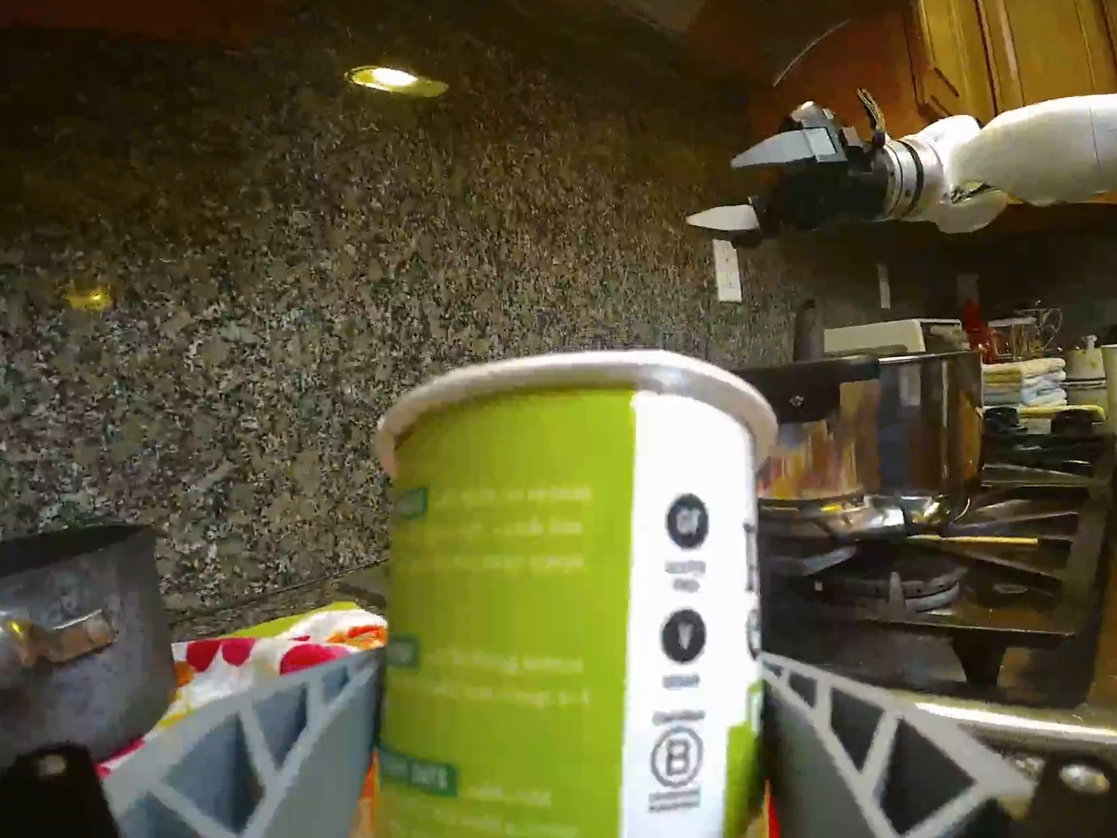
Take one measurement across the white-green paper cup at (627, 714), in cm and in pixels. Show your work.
Real span ≈ 5.5 cm
Edge pixels: (383, 712), (760, 716)
Span in the image = √((760 − 383)² + (716 − 712)²) = 377 px
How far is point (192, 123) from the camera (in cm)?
48.2
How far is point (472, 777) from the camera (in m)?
0.085
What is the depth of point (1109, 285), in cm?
176.3
